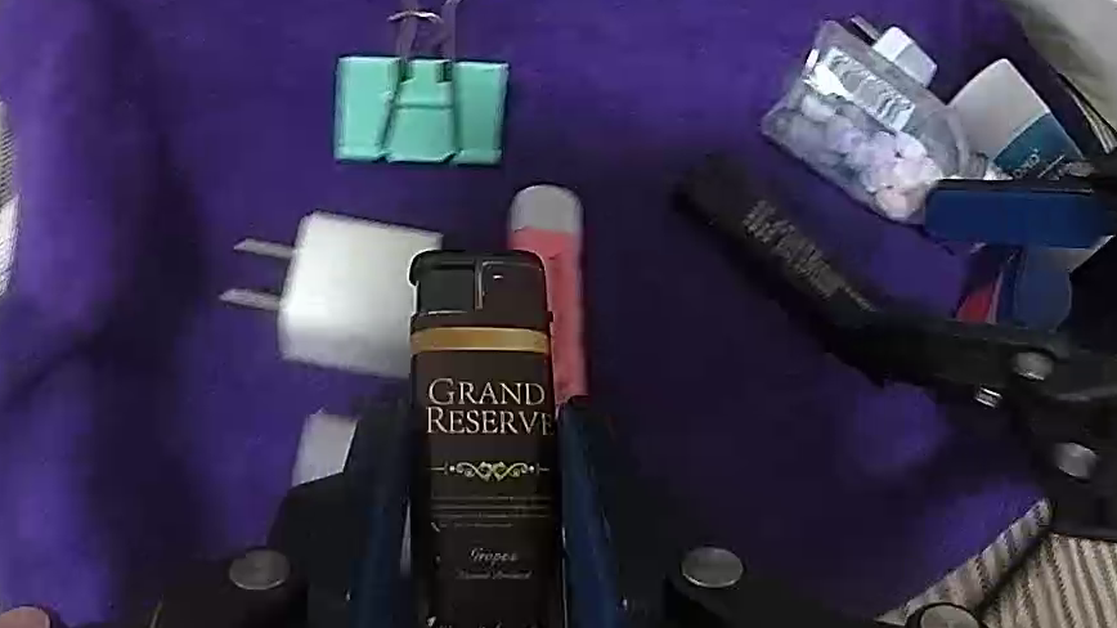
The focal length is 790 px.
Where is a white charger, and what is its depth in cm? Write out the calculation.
Pixel: (346, 301)
Edge pixels: (312, 365), (341, 217)
Span in the image = sqrt((341 - 312)^2 + (365 - 217)^2) = 151 px
Physical span: about 3.1 cm
Depth = focal length * physical span / span in the image = 790 * 3.1 / 151 = 16.2 cm
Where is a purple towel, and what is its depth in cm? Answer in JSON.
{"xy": [160, 70], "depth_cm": 19.0}
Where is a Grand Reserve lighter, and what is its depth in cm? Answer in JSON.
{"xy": [489, 528], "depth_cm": 10.4}
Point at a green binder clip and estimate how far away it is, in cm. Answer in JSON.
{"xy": [417, 104], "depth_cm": 19.6}
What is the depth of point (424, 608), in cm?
10.3
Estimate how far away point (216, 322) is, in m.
0.169
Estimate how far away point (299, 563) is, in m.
0.078
